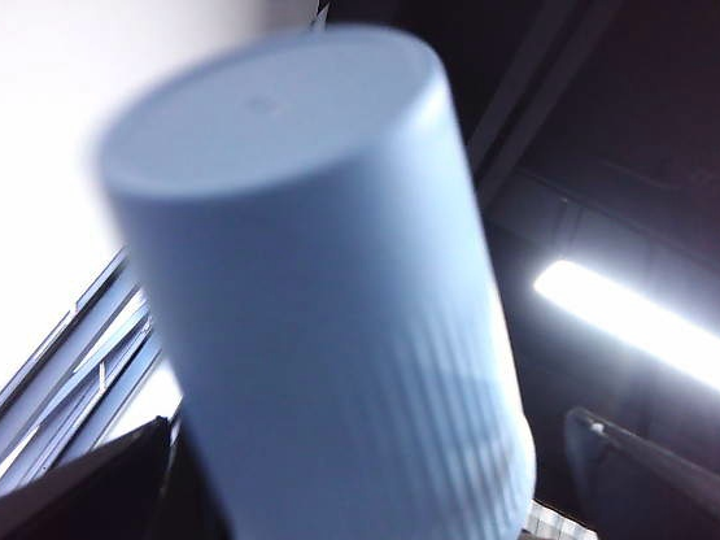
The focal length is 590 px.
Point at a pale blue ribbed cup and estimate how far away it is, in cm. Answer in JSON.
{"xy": [288, 187], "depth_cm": 8.2}
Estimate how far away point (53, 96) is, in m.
1.215
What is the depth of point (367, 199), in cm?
8.6
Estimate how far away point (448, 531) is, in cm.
12.0
